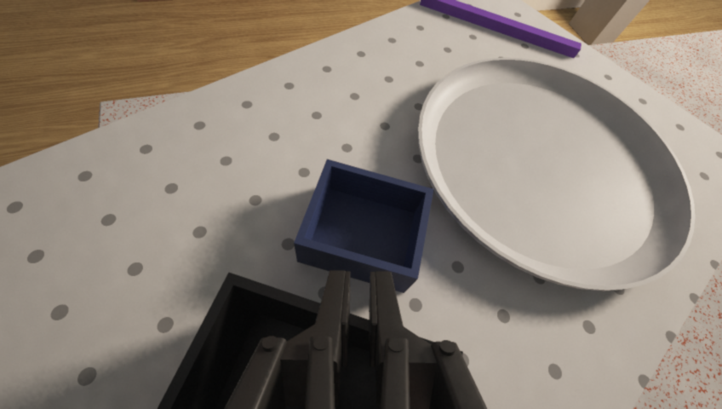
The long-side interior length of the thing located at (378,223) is 0.068 meters.
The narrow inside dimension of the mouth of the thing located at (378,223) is 0.056 meters.
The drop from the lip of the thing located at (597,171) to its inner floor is 0.015 meters.
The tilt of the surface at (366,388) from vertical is 90 deg.
